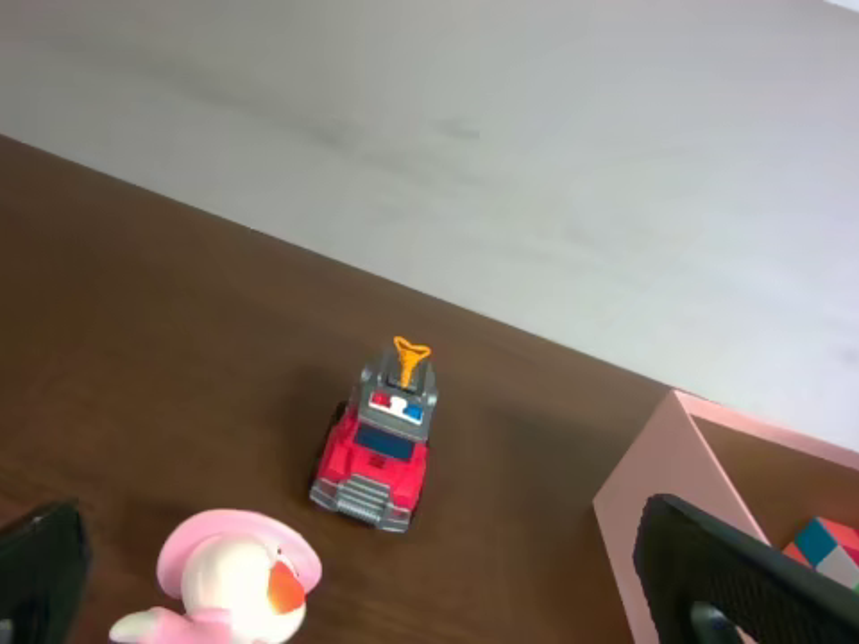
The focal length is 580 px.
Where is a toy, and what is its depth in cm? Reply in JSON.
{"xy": [374, 457], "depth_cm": 31.3}
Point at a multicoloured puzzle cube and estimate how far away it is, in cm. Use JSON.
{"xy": [849, 553], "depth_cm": 35.8}
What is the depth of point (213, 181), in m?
0.631
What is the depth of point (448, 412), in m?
0.455
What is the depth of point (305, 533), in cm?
31.1
